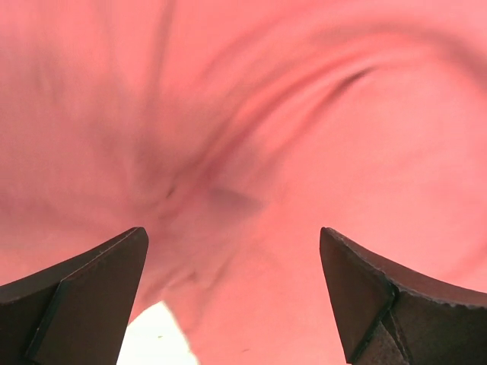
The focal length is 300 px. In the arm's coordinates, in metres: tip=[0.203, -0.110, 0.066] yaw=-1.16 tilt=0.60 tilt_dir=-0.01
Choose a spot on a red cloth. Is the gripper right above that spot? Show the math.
Red cloth: at (229, 127)
Spot straight below the gripper: (211, 196)
Offset right in the image ≈ 0.012 m
Offset up in the image ≈ 0.046 m
Image right, in the arm's axes = (cos(yaw), sin(yaw)) = (cos(-1.16), sin(-1.16)) = (0.399, -0.917)
Image up, in the arm's axes = (-sin(yaw), cos(yaw)) = (0.917, 0.399)
Move = offset right × image right + offset up × image up = 0.012 × (0.399, -0.917) + 0.046 × (0.917, 0.399) = (0.047, 0.007) m
Goal = tip + move = (0.203, -0.110) + (0.047, 0.007) = (0.250, -0.103) m
Distance to move = √(0.047² + 0.007²) = 0.048 m
Lined up (within 0.02 m)? 0.048 ≥ 0.02, so no
